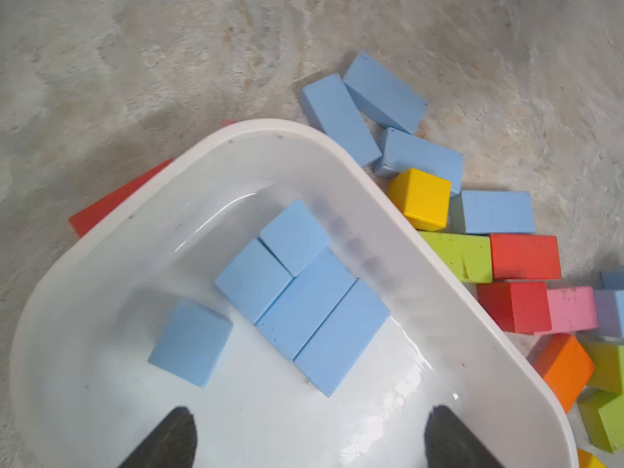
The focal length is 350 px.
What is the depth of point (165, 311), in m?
0.189
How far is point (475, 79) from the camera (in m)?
0.278
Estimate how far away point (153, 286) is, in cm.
19.0
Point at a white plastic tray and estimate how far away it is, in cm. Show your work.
Position in the image: (269, 131)
Opposite edges: (19, 318), (489, 318)
Size in pixels = 489 - 19 = 470 px
Physical size ≈ 19.4 cm
Depth = focal length · physical size / size in pixels = 350 · 19.4 / 470 = 14.4 cm
